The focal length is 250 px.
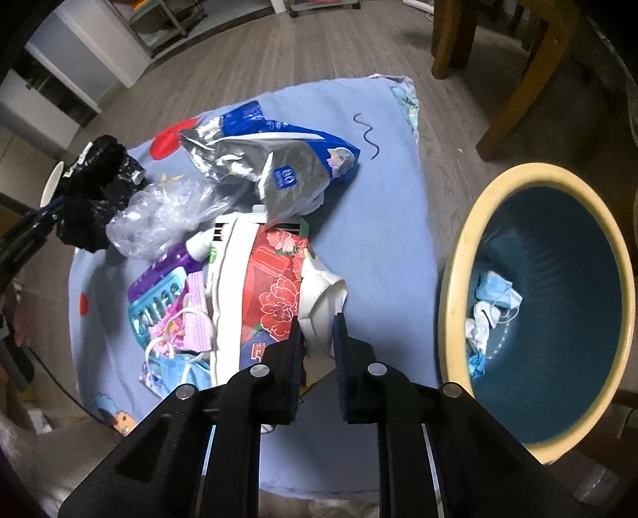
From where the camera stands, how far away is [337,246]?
0.602 ft

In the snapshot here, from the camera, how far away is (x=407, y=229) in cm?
17.6

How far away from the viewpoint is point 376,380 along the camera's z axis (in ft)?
0.234

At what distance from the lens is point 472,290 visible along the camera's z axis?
361mm

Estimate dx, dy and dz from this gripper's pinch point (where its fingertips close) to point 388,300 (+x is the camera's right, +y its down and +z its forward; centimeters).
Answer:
(4.7, -1.1, 3.7)

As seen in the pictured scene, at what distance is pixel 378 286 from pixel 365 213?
5.7cm

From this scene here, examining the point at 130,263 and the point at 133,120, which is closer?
the point at 130,263

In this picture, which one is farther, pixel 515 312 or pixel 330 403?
pixel 515 312

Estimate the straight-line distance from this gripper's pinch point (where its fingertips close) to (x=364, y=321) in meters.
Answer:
0.048

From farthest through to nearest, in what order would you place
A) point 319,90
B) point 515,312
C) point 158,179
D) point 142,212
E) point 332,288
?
point 515,312, point 158,179, point 319,90, point 142,212, point 332,288

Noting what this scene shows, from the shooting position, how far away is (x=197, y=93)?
666mm

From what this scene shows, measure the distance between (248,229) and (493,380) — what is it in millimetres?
399

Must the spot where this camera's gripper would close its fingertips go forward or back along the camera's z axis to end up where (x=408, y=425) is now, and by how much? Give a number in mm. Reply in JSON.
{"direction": "back", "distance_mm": 78}

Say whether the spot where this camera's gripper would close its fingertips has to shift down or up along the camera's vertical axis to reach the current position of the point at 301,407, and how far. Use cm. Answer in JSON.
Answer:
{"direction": "down", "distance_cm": 7.2}

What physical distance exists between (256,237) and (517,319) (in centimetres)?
43.5

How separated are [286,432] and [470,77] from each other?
0.887m

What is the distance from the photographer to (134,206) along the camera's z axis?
0.569 ft

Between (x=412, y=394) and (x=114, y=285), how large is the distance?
33.9 centimetres

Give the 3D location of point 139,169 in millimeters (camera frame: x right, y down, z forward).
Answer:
(-179, -93, 182)

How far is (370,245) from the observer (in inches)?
7.03

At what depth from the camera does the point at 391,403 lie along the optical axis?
0.060m

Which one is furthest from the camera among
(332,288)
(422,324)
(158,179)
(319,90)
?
(158,179)

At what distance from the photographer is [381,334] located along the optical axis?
0.161 meters

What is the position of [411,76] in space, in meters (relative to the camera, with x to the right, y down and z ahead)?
(0.254, -0.517, 0.499)

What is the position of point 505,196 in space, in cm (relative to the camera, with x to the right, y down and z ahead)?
(13.8, -5.0, 14.1)

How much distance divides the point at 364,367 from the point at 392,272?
0.103m
